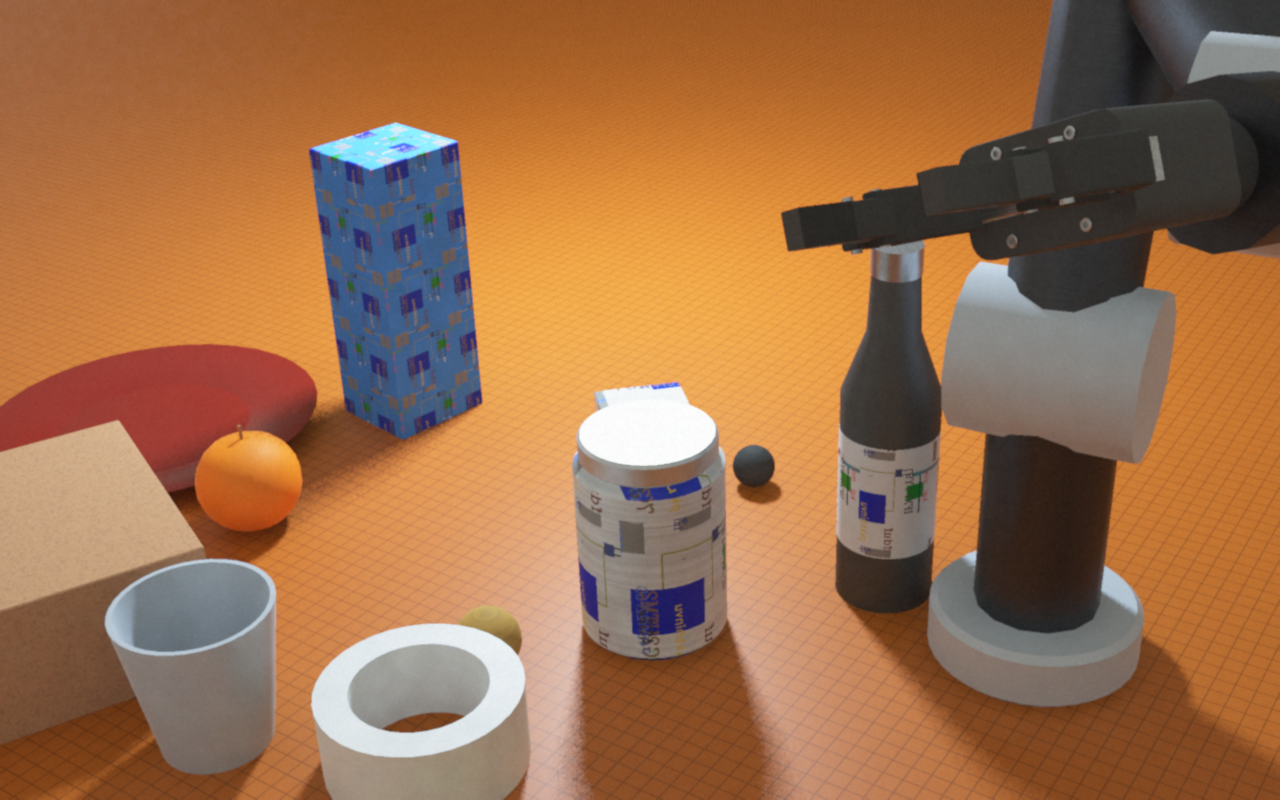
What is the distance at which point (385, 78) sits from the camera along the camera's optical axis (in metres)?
2.07

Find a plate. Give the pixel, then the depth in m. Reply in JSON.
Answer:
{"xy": [167, 402], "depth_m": 1.224}

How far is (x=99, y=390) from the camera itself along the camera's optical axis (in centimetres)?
124.0

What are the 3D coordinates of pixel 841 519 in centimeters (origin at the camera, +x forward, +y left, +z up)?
(93.4, -12.3, -7.3)

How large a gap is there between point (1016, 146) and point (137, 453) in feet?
2.09

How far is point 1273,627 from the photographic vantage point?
3.001 ft

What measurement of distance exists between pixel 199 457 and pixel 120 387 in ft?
0.49

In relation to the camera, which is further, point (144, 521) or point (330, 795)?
point (144, 521)

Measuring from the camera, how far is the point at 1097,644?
849mm

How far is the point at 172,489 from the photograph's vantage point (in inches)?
42.48

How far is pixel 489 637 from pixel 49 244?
3.023 feet

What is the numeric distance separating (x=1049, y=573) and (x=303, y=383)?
24.90 inches

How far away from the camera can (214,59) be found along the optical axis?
2.19m

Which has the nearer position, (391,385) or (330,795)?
(330,795)

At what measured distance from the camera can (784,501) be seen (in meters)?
1.06

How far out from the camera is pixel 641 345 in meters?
1.29

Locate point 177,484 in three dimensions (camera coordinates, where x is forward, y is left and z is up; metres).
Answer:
(1.087, 0.328, -0.060)

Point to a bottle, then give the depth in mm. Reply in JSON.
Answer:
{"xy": [889, 446], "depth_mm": 888}
